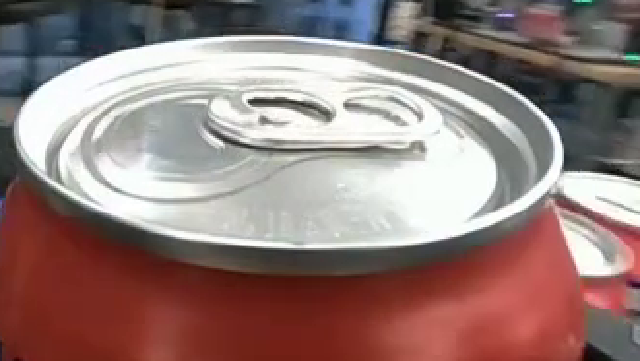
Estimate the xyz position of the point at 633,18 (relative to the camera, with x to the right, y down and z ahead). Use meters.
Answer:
(1.407, -0.745, 3.164)

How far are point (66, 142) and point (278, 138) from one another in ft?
0.082

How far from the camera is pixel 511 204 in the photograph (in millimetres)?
71

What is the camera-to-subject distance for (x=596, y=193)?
0.250 m

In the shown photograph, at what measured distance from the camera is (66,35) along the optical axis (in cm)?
354.8

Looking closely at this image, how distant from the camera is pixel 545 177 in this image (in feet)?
0.250

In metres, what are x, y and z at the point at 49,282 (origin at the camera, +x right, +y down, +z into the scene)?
(-0.028, 0.010, 0.061)

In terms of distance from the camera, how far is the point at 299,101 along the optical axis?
87 mm

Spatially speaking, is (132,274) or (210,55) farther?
(210,55)

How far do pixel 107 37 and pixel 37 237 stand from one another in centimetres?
390.6

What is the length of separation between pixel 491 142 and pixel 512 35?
339.9cm

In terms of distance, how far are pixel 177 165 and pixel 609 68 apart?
303.2cm

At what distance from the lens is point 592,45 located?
316.0 centimetres

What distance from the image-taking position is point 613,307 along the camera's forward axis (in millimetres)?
186

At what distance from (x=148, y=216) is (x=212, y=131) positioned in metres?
0.018

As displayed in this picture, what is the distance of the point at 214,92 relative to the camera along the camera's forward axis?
0.086m

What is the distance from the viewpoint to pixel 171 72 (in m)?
0.089

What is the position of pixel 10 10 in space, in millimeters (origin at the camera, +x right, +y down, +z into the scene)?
(-107, -59, 203)

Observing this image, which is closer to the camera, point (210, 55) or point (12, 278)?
point (12, 278)

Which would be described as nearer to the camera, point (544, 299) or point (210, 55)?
point (544, 299)

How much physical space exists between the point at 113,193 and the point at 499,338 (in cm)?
4.2
